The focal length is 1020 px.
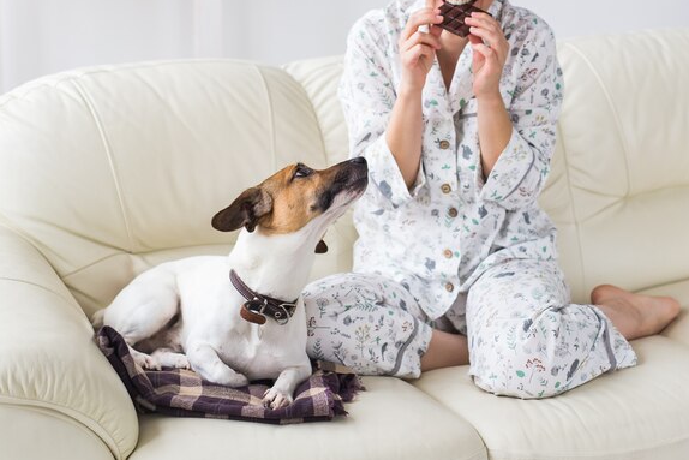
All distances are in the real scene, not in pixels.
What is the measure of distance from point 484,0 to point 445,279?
1.97ft

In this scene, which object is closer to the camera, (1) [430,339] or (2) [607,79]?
(1) [430,339]

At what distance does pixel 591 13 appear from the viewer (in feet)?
11.5

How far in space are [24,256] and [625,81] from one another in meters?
1.61

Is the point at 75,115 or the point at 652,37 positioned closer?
the point at 75,115

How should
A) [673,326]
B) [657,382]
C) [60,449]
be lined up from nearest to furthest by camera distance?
[60,449], [657,382], [673,326]

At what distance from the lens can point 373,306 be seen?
6.84 feet

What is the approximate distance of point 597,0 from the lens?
11.5 feet

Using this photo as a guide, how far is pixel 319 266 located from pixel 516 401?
68 centimetres

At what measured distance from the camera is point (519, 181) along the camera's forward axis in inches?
85.7

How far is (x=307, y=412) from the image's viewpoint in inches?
68.7

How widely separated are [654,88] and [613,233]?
424mm

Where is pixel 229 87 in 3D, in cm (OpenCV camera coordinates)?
(-27, -34, 245)

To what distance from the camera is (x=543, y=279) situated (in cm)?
215

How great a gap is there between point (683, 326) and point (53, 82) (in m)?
1.56

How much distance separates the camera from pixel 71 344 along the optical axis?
64.6 inches

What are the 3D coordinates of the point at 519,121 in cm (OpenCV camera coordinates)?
(38, -24, 224)

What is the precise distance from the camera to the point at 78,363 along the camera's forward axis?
161 centimetres

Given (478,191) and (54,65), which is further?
(54,65)

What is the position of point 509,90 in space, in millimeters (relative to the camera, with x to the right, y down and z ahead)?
(361, -305, 2232)

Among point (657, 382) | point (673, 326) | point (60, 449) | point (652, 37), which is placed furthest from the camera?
point (652, 37)

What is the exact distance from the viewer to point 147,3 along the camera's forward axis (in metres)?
2.93

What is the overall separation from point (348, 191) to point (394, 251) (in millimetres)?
488
